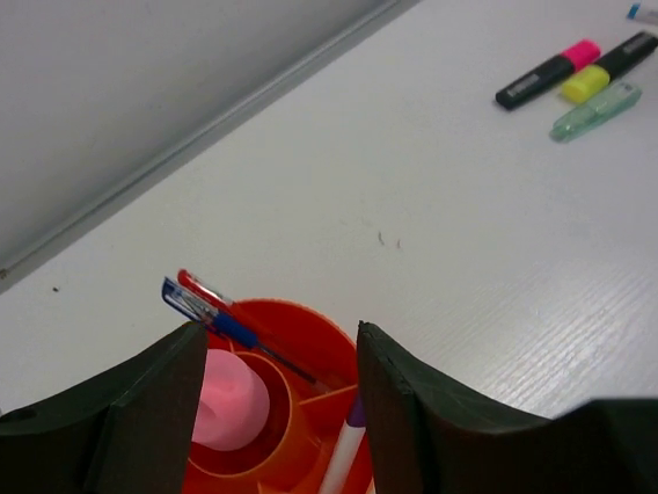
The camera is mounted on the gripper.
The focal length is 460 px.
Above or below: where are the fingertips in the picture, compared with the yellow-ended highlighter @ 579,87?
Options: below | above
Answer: below
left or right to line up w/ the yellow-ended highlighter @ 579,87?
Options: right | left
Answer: right
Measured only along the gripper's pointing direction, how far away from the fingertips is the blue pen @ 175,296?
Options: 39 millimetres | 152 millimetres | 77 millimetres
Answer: 77 millimetres
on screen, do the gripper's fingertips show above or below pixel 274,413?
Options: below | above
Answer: above
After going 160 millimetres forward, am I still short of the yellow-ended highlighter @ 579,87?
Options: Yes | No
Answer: Yes
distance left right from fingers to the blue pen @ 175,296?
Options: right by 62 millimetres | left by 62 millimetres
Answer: left by 62 millimetres
